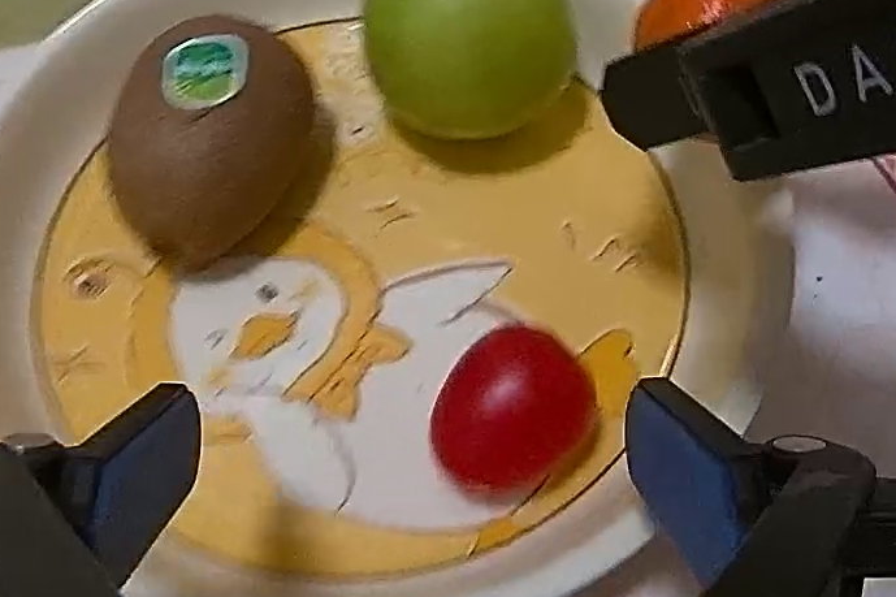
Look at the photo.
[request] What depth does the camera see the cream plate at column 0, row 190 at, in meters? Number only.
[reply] 0.232
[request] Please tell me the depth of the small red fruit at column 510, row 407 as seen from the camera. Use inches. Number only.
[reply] 7.4
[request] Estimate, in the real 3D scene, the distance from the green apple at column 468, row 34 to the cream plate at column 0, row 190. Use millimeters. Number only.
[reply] 124
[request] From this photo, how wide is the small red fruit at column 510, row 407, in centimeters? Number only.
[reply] 3.6
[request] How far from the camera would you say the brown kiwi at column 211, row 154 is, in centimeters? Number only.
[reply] 21.9
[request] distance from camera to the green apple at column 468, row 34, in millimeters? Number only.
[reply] 226
